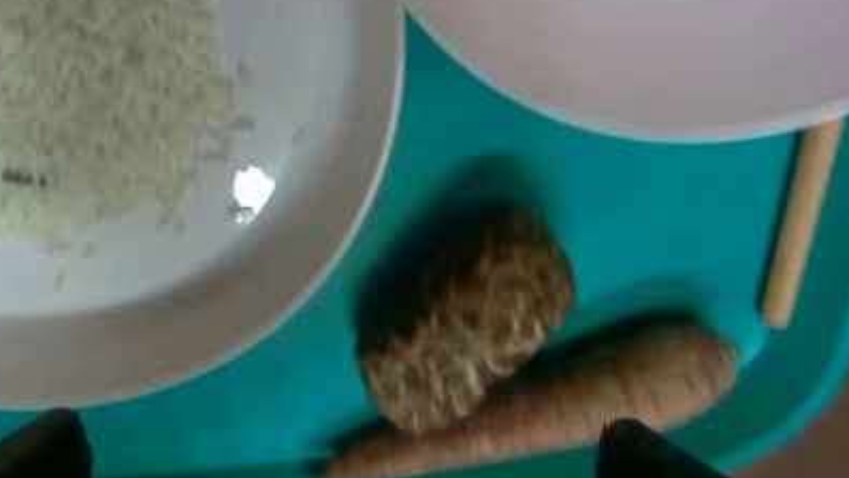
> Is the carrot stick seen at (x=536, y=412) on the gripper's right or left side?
Right, I think.
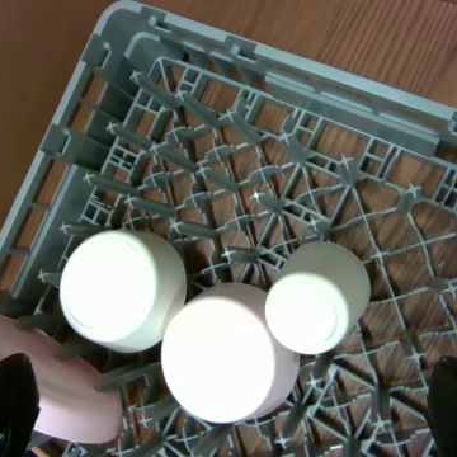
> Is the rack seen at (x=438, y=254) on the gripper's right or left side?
Right, I think.
